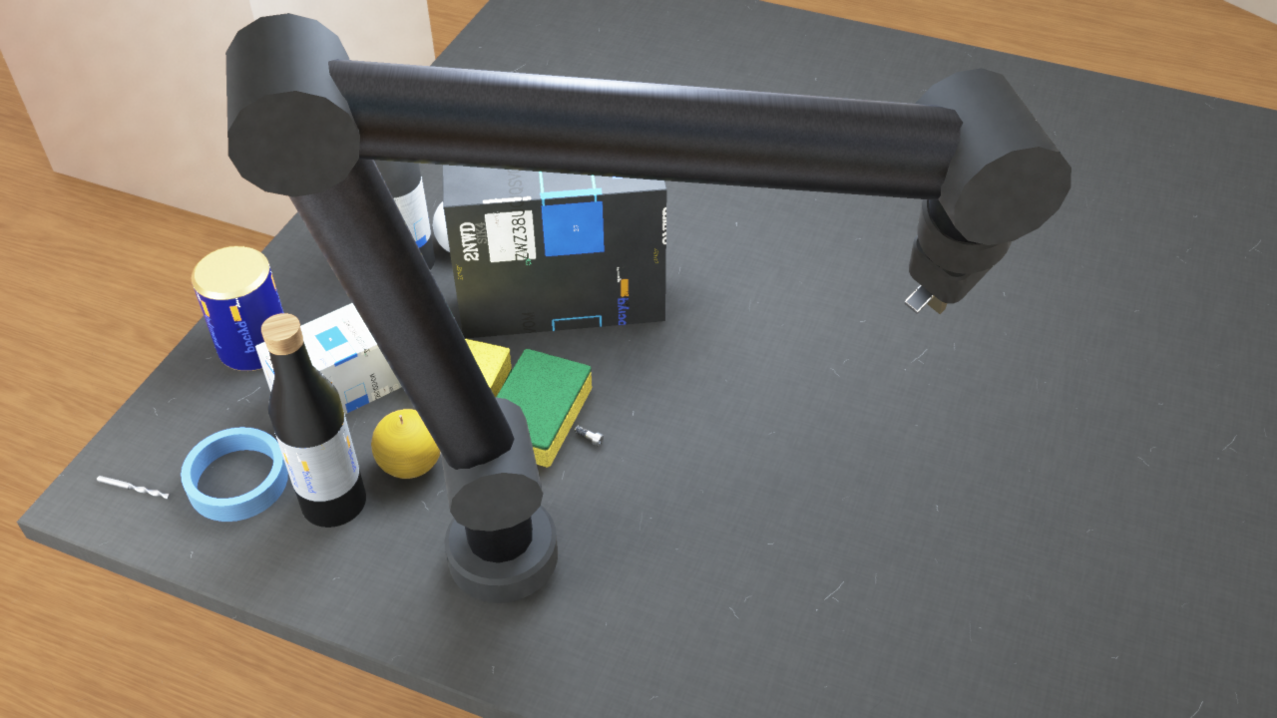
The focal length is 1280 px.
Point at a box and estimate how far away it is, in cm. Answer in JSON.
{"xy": [554, 249], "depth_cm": 124.7}
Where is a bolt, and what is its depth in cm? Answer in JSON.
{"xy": [590, 436], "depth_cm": 122.2}
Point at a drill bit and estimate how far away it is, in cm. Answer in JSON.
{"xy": [131, 487], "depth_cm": 119.1}
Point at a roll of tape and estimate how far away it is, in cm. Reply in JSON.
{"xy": [243, 502], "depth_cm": 115.4}
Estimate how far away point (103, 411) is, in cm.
221.0
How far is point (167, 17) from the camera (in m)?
2.192
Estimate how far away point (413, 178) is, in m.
1.299
